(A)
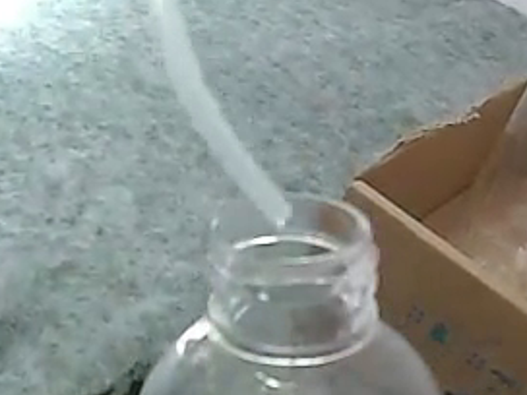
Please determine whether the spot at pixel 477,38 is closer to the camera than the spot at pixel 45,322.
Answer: No
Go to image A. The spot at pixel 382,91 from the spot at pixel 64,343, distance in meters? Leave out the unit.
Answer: 0.225
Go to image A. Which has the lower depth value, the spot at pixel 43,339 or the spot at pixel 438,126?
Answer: spot at pixel 43,339
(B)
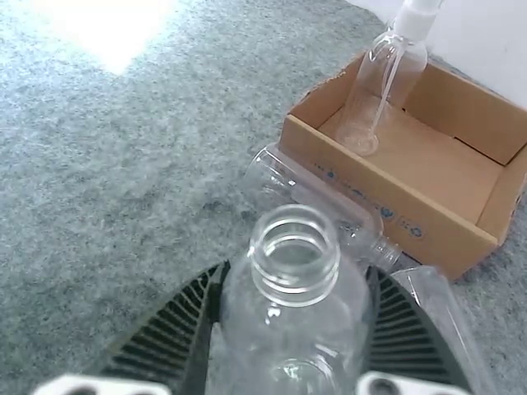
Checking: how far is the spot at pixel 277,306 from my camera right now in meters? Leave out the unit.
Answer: 0.108
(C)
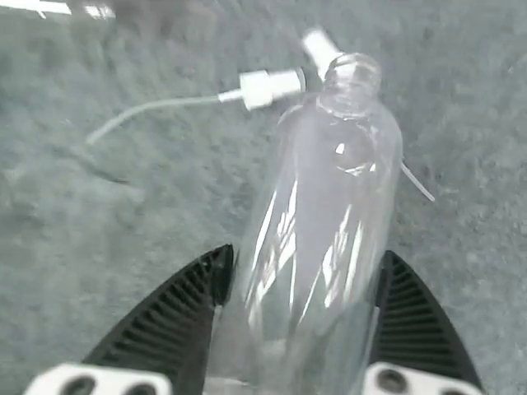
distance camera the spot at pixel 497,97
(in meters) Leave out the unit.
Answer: 0.306
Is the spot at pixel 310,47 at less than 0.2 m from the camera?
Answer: No
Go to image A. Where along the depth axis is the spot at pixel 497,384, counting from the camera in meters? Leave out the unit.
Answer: 0.254
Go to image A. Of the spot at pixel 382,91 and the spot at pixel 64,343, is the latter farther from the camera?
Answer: No
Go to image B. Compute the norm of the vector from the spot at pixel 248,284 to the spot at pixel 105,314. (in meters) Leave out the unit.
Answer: 0.144
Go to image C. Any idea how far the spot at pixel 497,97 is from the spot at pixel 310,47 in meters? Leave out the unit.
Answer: 0.160
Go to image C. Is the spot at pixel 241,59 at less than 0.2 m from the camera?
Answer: No
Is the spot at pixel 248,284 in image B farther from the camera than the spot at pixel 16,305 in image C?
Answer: No
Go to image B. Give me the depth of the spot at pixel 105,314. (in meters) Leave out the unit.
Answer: 0.216
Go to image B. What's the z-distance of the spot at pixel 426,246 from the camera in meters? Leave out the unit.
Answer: 0.252
